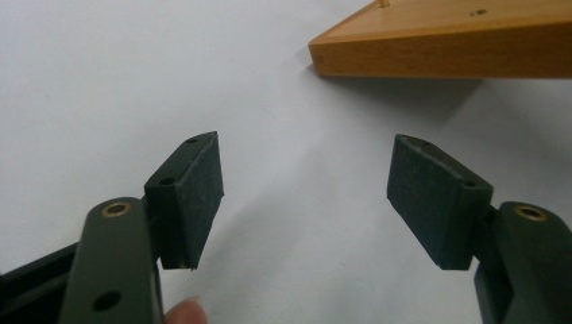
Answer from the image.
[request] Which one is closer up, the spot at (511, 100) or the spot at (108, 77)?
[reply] The spot at (108, 77).
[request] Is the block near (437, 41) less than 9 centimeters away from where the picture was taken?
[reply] No.
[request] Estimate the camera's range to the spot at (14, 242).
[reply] 11.8 centimeters.
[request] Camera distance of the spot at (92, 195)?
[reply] 13.2 centimeters.
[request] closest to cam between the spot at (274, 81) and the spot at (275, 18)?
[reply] The spot at (274, 81).
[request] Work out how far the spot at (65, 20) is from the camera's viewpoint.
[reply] 18.8 centimeters.
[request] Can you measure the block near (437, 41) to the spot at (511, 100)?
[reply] 11.5 centimeters.
